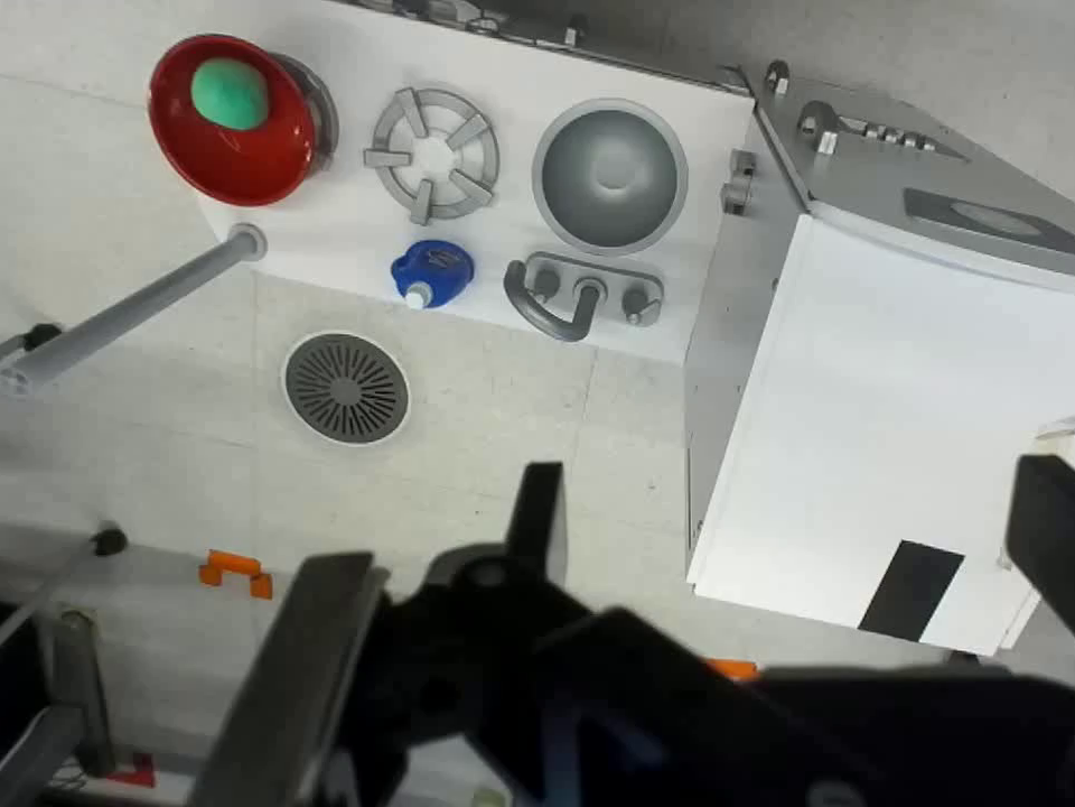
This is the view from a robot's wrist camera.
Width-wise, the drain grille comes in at 22 centimetres.
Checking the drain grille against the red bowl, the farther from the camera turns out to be the drain grille.
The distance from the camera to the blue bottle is 82 centimetres.
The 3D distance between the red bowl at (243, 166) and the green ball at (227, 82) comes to 10 centimetres.
